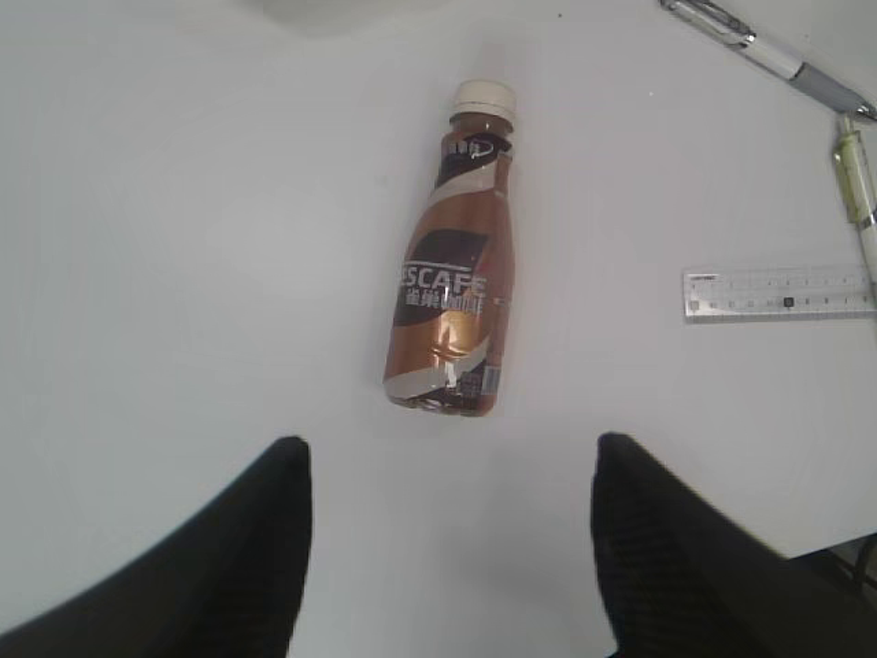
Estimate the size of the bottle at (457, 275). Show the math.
Physical span: about 16.1 cm
Edges: (436, 410), (489, 81)
Apparent span = sqrt((489 - 436)^2 + (410 - 81)^2) = 333 px
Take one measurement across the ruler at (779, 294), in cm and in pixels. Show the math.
Physical span: about 2.9 cm
Edges: (779, 268), (779, 320)
Apparent span = 320 - 268 = 52 px
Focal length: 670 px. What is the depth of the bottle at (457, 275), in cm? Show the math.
Depth = focal length * physical span / apparent span = 670 * 16.1 / 333 = 32.4 cm
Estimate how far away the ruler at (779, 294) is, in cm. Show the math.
Depth = focal length * physical span / apparent span = 670 * 2.9 / 52 = 37.4 cm
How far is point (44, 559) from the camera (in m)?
0.36
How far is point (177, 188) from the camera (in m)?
0.37
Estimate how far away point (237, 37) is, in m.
0.37
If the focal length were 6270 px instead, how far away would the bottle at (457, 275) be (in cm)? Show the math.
Depth = focal length * physical span / apparent span = 6270 * 16.1 / 333 = 303.1 cm
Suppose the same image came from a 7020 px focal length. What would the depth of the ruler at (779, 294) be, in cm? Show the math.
Depth = focal length * physical span / apparent span = 7020 * 2.9 / 52 = 391.5 cm
